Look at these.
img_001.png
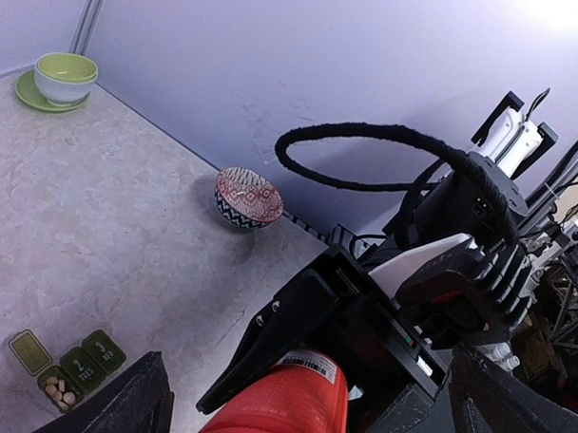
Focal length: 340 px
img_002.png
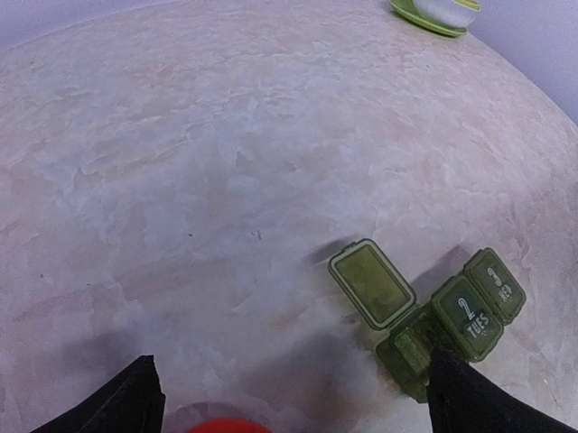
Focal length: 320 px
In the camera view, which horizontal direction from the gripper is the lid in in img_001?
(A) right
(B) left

B

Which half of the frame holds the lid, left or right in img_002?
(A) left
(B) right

B

